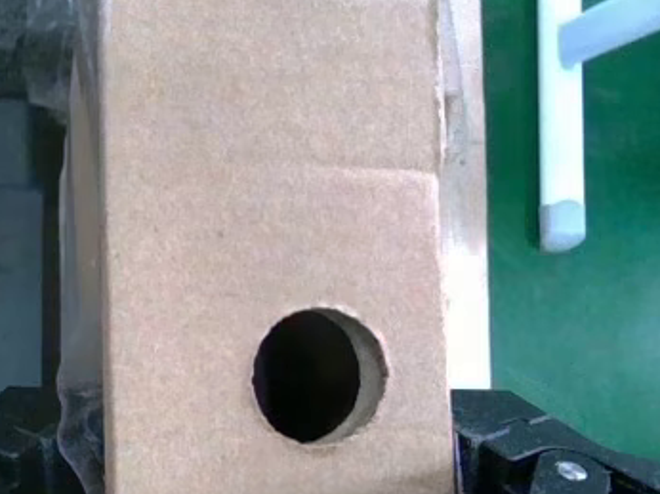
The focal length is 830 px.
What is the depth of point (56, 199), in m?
0.40
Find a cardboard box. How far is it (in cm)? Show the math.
Pixel: (256, 136)
Endpoints: (94, 297), (441, 282)
Size in the image = sqrt((441 - 94)^2 + (297 - 282)^2) = 347 px
True size: about 5.0 cm
Distance = focal length * true size / size in the image = 830 * 5.0 / 347 = 12.0 cm
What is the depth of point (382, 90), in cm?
12.0
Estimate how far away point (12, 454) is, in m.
0.11
